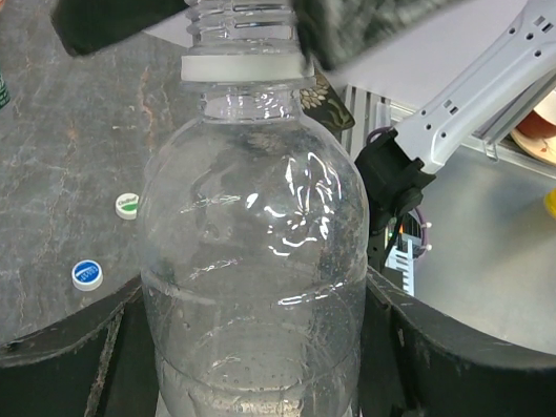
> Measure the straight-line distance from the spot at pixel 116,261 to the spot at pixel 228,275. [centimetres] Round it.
about 42 cm
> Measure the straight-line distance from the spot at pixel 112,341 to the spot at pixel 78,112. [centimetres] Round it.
about 57 cm
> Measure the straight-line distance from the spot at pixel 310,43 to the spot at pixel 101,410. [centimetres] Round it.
about 8 cm
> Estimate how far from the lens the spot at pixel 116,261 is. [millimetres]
about 459 mm
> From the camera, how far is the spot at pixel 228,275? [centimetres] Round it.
about 8 cm
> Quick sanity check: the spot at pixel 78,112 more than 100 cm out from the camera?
no
